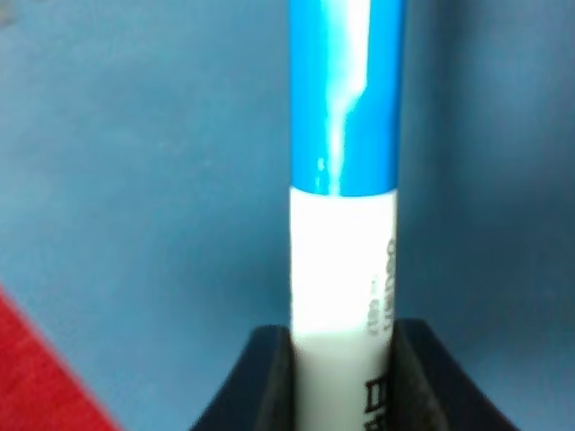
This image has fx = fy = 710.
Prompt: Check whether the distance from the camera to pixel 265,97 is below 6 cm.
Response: Nope.

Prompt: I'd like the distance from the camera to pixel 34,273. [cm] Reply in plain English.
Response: About 17.3 cm from the camera.

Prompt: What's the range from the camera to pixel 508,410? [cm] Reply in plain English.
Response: It's about 19.7 cm away.

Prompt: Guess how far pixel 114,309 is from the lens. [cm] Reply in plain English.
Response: Looks like 17.7 cm.

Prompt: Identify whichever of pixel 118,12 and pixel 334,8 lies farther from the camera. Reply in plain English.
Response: The more distant is pixel 118,12.

